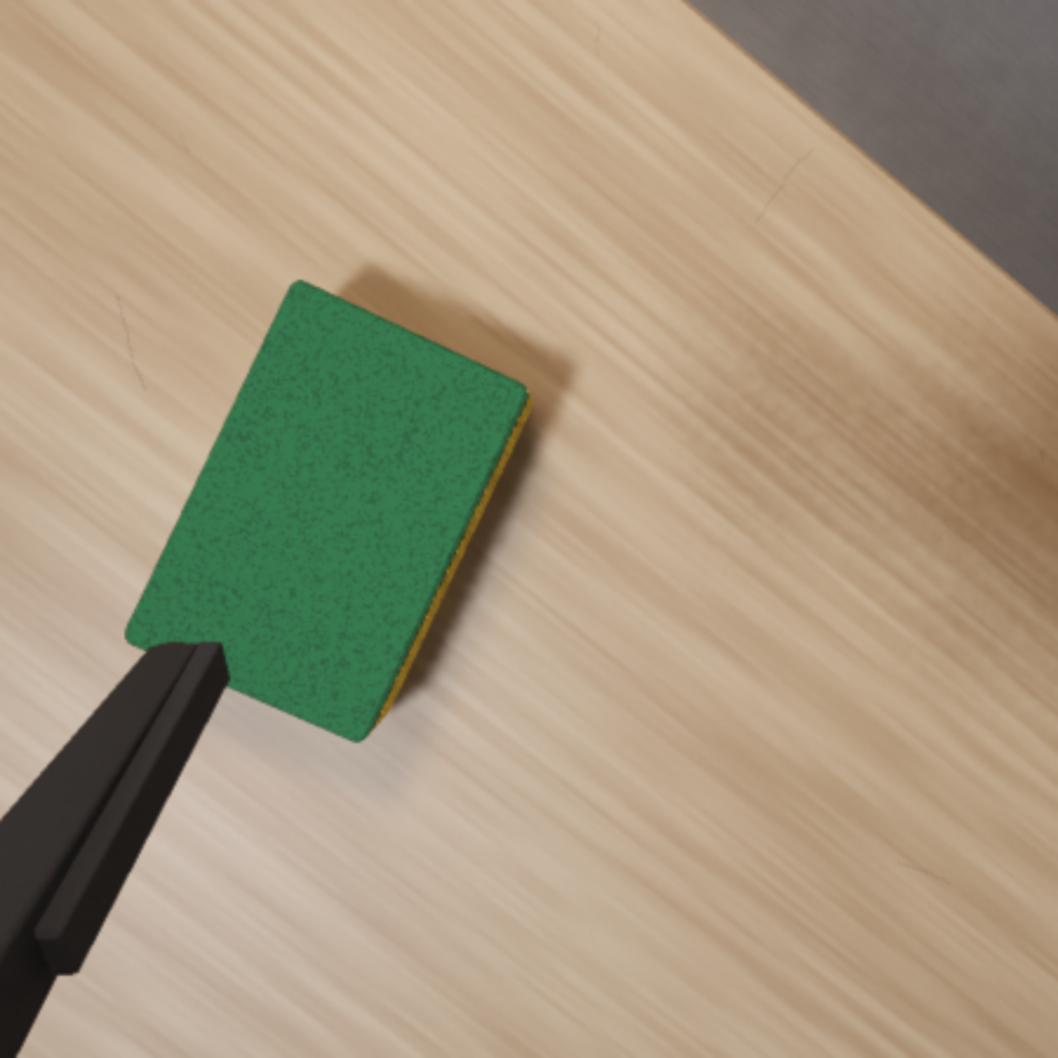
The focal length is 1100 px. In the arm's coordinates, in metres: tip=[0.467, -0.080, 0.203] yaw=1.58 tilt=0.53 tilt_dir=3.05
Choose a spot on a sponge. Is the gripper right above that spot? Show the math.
Sponge: at (332, 511)
Spot straight below the gripper: (610, 558)
Offset right in the picture: about -0.071 m
Offset up in the picture: about 0.014 m
Picture right, in the arm's axes = (cos(yaw), sin(yaw)) = (cos(1.58), sin(1.58)) = (-0.009, 1.000)
Picture up, in the arm's axes = (-sin(yaw), cos(yaw)) = (-1.000, -0.009)
Move = offset right * picture right + offset up * picture up = -0.071 * (-0.009, 1.000) + 0.014 * (-1.000, -0.009) = (-0.013, -0.071) m
New position = tip + move = (0.467, -0.080) + (-0.013, -0.071) = (0.454, -0.151) m
Length of the move = sqrt((-0.013)^2 + (-0.071)^2) = 0.072 m
Lined up (within 0.02 m)? 0.072 >= 0.02, so no
